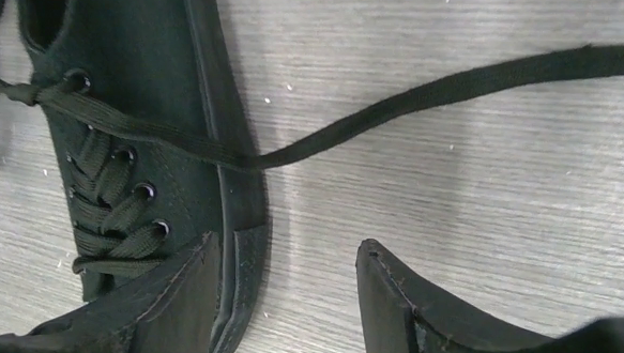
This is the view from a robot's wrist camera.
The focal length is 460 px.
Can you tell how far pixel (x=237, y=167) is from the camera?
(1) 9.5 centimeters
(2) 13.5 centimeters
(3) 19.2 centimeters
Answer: 3
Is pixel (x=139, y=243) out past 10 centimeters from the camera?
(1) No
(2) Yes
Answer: 2
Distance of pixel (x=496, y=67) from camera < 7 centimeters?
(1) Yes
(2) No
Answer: 2
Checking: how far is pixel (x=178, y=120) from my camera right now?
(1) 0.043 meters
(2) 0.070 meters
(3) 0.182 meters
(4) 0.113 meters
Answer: 3
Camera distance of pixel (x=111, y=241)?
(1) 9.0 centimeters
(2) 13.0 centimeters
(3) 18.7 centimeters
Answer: 3
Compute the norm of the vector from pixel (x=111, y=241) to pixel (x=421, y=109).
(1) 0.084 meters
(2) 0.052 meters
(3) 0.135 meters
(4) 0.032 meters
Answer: 3
